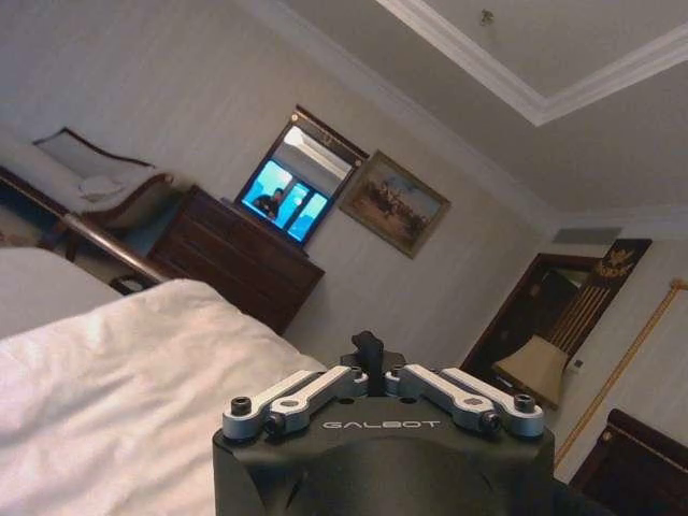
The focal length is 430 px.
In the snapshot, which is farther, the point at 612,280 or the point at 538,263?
the point at 538,263

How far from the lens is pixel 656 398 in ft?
6.620

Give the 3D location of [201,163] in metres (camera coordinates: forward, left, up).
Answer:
(3.387, 1.158, 0.798)

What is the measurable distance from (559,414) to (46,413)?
102.70 inches

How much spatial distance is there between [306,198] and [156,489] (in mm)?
3038

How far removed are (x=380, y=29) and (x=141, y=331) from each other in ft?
8.611

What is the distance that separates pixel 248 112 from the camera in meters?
3.401

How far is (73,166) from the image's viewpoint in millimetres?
3167

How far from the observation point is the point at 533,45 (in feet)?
7.574

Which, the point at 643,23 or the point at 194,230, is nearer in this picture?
the point at 643,23

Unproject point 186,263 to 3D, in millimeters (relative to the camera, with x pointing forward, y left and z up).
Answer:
(2993, 1129, -2)

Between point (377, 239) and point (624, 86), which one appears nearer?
point (624, 86)

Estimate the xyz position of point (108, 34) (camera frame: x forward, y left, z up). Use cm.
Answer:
(322.8, 183.0, 175.7)

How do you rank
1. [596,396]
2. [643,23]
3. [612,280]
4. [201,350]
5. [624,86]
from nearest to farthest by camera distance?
1. [201,350]
2. [643,23]
3. [624,86]
4. [596,396]
5. [612,280]

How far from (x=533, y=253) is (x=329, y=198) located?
1895mm

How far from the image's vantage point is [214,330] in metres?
1.293

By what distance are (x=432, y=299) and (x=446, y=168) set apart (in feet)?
3.735

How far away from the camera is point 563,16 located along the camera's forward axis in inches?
80.13

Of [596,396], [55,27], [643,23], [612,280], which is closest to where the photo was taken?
[643,23]

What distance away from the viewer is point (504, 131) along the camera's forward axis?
10.015 ft

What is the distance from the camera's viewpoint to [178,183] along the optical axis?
9.226 feet

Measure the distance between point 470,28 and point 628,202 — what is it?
162.0cm

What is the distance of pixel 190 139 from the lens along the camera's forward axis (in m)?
3.362
